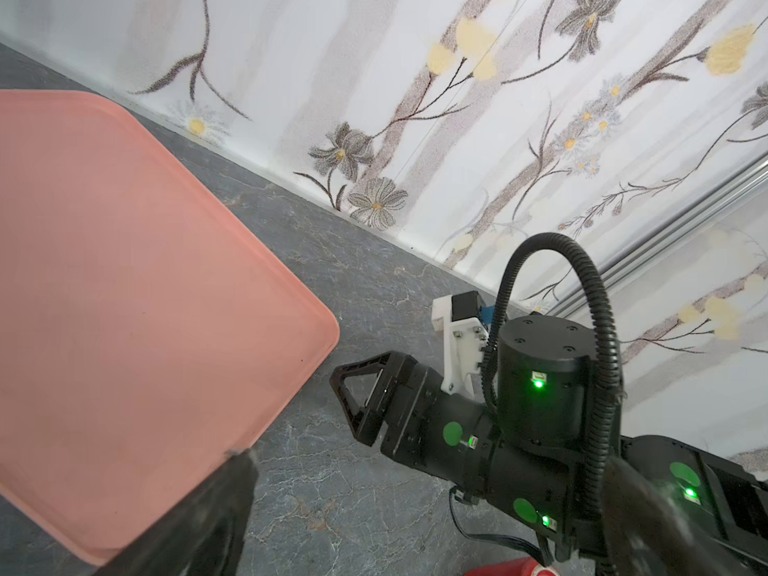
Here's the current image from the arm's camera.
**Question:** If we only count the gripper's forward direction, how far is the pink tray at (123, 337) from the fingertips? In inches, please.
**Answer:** 6.9

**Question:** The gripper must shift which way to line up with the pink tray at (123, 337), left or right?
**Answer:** left

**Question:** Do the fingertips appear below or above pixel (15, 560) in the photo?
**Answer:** above

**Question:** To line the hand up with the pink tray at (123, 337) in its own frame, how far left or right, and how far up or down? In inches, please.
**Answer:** left by 9.7, then down by 3.3

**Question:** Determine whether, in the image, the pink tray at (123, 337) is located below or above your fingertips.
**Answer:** above

